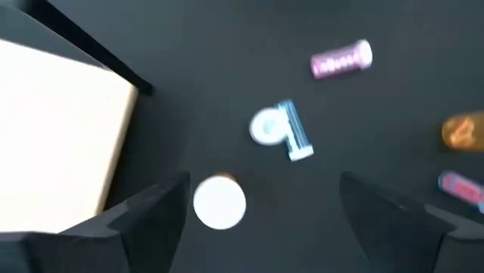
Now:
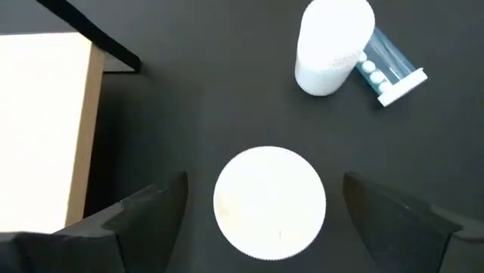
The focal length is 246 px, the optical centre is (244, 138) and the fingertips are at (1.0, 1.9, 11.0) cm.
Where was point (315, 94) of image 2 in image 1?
[259, 143]
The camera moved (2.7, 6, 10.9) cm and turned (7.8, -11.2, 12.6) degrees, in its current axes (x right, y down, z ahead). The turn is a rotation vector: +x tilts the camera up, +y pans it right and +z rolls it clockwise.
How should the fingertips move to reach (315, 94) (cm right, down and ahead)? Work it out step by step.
Match in image 1: (259, 143)
Lens distortion: small
Without the rotation = (259, 143) rotated by (-7.8, 11.2, -12.6) degrees = (313, 168)
Disparity in y = 168 - 94 = 74 px
Pixels from centre = 168 - 138 = 30 px
Depth = (focal length * move down - pixels from centre * move ahead) / disparity = (246 * 6 - 30 * 10.9) / 74 = (1476 - 327) / 74 = 1149 / 74 = 15.5 cm
Right of the camera = (x - centre x) * depth / focal length = (315 - 244) * 15.5 / 246 = 4.5 cm
Down from the camera = (y - centre y) * depth / focal length = (94 - 138) * 15.5 / 246 = -2.8 cm
From the fingertips = (right, down, depth) - fingertips = (4.5, -2.8, 15.5) - (1.0, 1.9, 11.0) = (3.5, -4.7, 4.5) cm
Between the fingers? no
